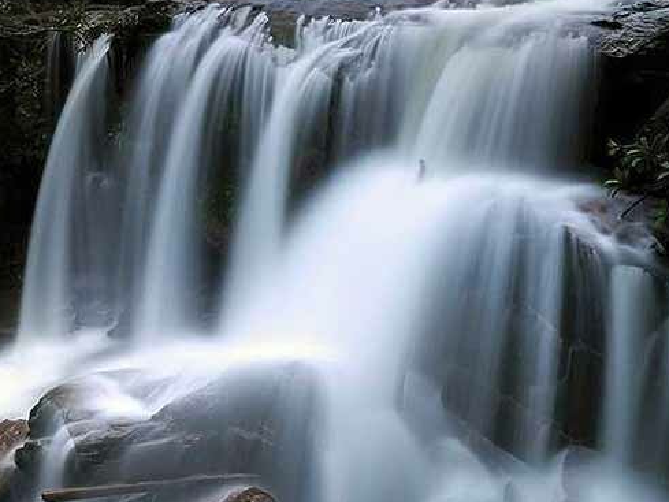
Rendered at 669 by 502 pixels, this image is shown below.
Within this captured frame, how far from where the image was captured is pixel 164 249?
6988mm

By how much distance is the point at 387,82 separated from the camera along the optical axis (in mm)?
6692

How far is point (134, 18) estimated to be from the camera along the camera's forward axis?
7916mm

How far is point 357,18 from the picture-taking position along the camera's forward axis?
783 centimetres

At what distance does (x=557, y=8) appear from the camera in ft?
23.8

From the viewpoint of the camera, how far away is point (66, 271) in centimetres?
744

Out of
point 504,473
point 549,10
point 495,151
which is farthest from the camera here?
point 549,10

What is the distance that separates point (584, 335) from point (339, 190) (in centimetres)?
318

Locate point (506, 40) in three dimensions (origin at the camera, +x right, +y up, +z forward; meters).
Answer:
(1.91, 2.32, 6.52)

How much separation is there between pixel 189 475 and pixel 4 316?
17.3 feet

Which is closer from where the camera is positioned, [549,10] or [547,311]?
[547,311]

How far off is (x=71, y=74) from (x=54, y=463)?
6233 mm

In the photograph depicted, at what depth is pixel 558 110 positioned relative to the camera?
19.4 ft

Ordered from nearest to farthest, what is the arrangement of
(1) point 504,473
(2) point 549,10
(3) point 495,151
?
(1) point 504,473
(3) point 495,151
(2) point 549,10

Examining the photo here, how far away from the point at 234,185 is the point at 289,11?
9.50ft

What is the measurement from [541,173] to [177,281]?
13.9 ft

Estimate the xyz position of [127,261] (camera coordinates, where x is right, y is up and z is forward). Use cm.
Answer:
(-256, -15, 718)

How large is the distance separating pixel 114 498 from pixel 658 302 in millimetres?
3638

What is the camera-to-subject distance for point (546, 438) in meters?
4.07

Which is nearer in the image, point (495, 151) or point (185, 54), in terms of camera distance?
point (495, 151)

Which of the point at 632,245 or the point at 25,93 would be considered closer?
the point at 632,245

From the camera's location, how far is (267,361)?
14.4ft

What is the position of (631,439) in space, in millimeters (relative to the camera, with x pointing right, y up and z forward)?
(2065, -1316, 3937)
